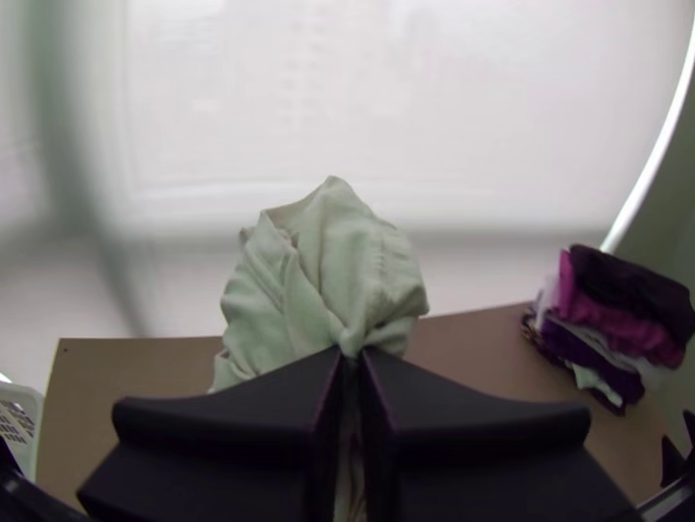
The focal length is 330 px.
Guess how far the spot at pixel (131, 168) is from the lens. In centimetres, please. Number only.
36.4
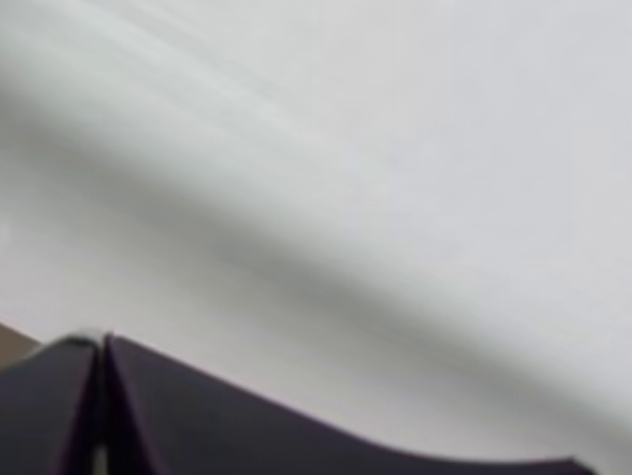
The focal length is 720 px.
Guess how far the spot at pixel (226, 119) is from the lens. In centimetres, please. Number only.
46.5
